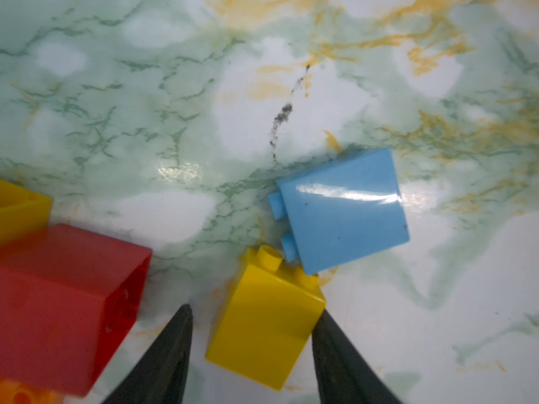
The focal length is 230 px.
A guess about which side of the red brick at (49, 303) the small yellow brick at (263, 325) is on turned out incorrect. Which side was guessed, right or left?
Left
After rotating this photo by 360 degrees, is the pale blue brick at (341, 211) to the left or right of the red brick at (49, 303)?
Right
